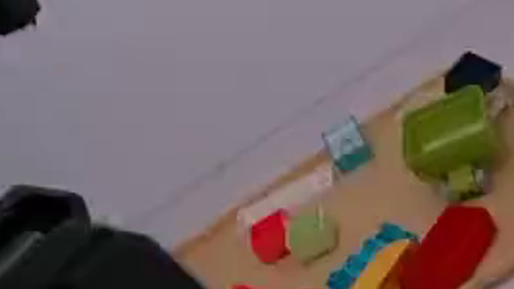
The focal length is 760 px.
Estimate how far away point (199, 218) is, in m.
0.732
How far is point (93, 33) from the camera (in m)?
0.720
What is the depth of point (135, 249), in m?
0.131
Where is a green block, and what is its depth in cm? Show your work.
Position in the image: (310, 230)
Opposite edges: (289, 245), (333, 221)
Apparent size = √((333 - 289)² + (245 - 221)²) = 50 px
Physical size ≈ 3.7 cm
Distance = focal length · physical size / apparent size = 760 · 3.7 / 50 = 56.2 cm
